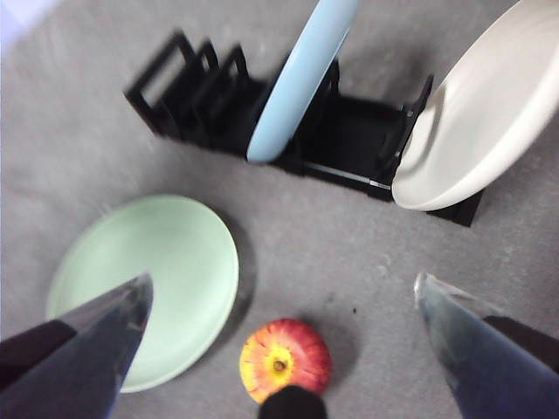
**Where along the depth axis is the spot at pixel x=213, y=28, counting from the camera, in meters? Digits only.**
0.618

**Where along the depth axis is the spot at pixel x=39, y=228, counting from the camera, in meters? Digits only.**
0.490

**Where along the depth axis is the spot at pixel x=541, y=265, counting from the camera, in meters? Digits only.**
0.347

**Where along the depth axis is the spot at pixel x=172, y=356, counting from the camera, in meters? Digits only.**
0.368

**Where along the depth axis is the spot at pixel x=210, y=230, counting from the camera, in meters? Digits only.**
0.415

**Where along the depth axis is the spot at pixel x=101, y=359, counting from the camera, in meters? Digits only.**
0.099

